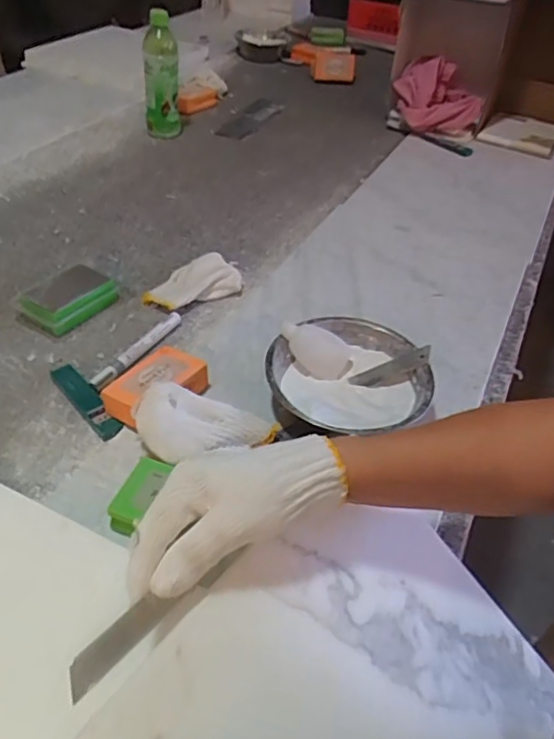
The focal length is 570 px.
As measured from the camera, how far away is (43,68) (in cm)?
129.4

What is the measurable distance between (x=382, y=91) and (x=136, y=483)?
3.524 feet

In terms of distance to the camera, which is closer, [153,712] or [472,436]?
[153,712]

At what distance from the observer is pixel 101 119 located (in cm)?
111.9

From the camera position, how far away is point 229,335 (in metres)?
0.68

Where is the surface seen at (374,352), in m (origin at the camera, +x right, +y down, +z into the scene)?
(0.107, -0.019, 0.628)

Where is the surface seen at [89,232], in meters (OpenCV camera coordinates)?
(-0.272, -0.198, 0.834)

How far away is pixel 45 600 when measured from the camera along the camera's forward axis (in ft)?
1.35

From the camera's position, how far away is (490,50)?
110.4 cm

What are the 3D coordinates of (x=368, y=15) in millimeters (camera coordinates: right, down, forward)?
(278, -1078, 1748)

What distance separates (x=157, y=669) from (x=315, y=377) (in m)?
0.34

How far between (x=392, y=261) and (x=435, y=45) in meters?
0.58

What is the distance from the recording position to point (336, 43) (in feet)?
5.32

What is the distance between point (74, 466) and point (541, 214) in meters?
0.82

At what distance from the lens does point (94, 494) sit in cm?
50.8

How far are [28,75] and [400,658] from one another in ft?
4.68

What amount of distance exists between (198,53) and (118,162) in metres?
0.57

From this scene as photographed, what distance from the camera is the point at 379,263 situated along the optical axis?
0.81 metres

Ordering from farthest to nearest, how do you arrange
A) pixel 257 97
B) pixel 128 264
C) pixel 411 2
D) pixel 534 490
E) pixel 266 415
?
pixel 257 97
pixel 411 2
pixel 128 264
pixel 266 415
pixel 534 490

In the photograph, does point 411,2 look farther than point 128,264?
Yes

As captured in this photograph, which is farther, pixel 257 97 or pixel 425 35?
pixel 257 97

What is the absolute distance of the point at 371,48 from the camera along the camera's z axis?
5.257ft

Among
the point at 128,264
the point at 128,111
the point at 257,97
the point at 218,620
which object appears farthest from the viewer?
the point at 257,97
